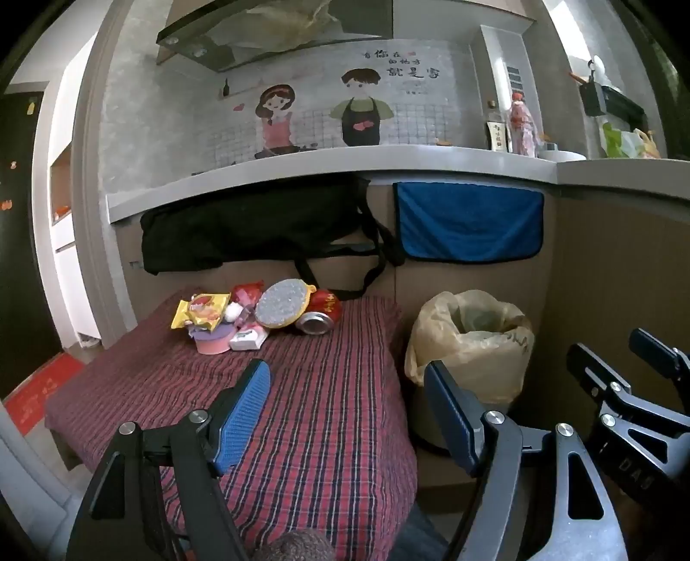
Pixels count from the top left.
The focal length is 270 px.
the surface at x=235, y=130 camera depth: 40.3in
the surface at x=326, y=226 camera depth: 22.0in
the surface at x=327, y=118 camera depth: 38.0in
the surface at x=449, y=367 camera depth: 14.9in
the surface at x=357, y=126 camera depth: 38.0in
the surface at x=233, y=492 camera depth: 7.0in
